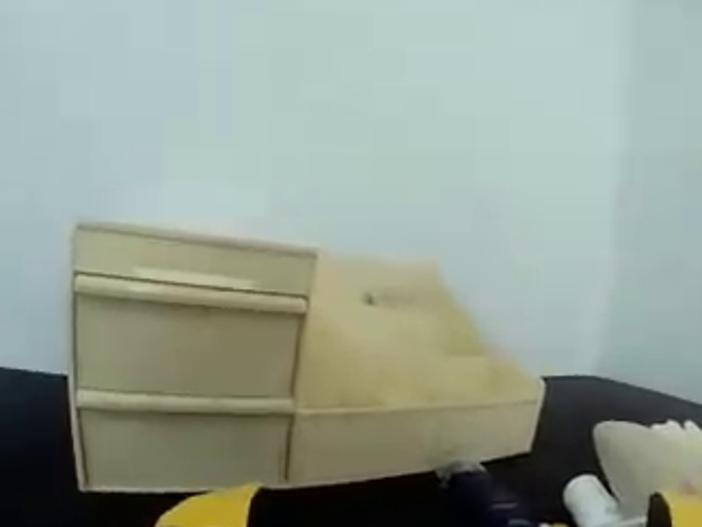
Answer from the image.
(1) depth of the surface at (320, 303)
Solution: ~390 mm
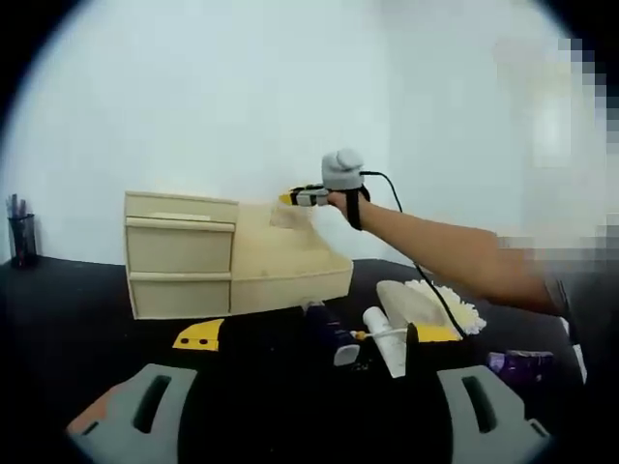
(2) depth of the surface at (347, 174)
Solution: ~345 mm
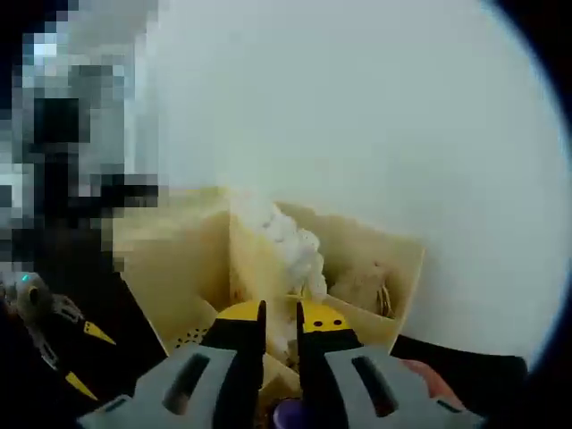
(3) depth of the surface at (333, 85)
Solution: ~163 mm
